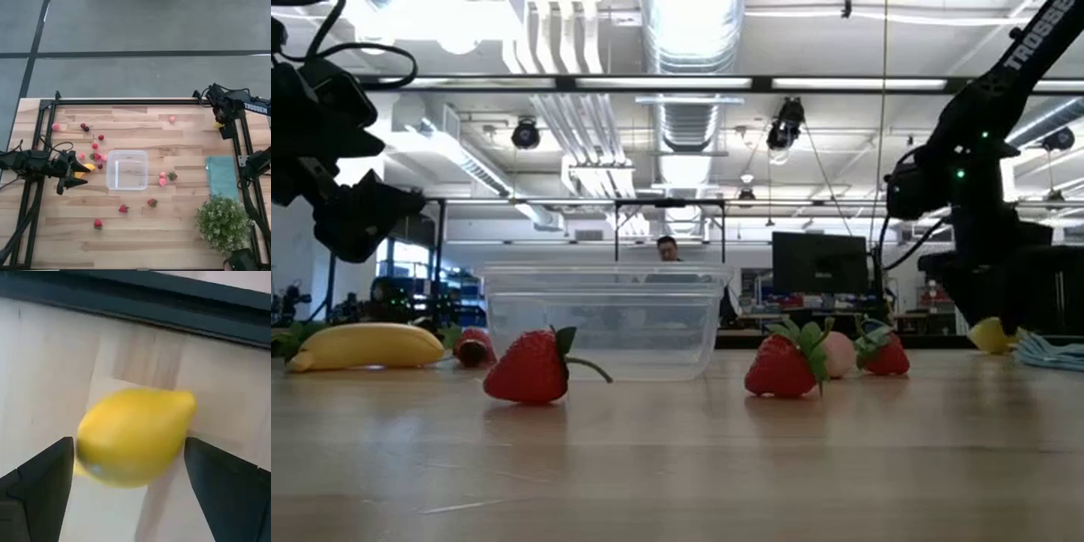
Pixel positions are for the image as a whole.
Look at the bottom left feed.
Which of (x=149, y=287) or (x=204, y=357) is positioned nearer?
(x=149, y=287)

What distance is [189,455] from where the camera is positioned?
0.105m

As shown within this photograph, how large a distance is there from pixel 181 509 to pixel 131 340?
9.9 cm

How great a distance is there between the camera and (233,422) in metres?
0.135

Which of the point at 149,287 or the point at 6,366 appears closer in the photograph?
the point at 149,287

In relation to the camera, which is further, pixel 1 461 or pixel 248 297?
pixel 1 461

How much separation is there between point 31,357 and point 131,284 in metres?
0.066

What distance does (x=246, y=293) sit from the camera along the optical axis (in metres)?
0.108

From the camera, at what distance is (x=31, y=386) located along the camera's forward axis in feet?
0.442

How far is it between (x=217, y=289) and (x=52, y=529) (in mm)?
113

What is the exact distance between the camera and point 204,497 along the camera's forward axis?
93mm

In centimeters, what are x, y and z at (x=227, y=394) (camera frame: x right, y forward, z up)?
(4.8, 13.3, 0.6)

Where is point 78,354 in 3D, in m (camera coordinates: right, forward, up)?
(-0.032, 0.131, 0.028)

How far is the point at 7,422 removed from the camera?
0.138 m

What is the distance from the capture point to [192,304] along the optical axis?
11.1cm

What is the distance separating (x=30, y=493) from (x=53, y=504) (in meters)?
0.019

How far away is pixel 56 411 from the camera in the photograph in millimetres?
137

